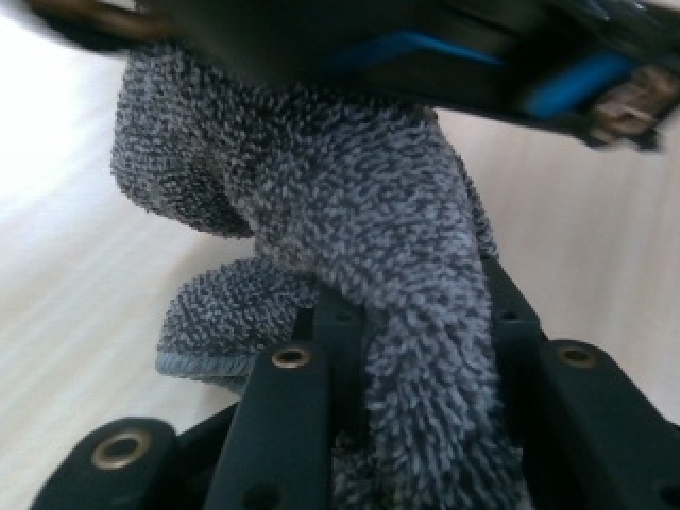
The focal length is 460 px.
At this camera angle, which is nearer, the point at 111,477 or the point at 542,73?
the point at 111,477

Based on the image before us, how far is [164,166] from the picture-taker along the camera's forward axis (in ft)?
0.308

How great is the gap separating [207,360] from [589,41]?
0.325 feet

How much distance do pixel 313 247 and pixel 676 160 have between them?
0.226m

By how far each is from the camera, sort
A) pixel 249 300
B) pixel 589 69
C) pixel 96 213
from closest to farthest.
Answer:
pixel 589 69, pixel 249 300, pixel 96 213

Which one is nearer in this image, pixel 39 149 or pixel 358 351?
pixel 358 351

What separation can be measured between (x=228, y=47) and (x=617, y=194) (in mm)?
206

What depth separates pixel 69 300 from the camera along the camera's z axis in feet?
0.516

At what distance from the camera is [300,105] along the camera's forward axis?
0.250ft

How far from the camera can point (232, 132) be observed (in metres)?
0.081

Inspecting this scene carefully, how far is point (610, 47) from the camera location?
0.071m

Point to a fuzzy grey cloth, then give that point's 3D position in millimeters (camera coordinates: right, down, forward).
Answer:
[338, 224], at (0, -5, 77)

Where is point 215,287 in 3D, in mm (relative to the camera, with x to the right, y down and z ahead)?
(-30, 8, 113)

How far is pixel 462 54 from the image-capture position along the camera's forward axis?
0.069 meters

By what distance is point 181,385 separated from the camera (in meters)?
0.143

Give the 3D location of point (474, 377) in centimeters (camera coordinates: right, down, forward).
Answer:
(1.9, 1.7, 6.4)

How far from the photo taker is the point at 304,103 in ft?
0.250

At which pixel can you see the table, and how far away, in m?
(39, 245), 0.168 m
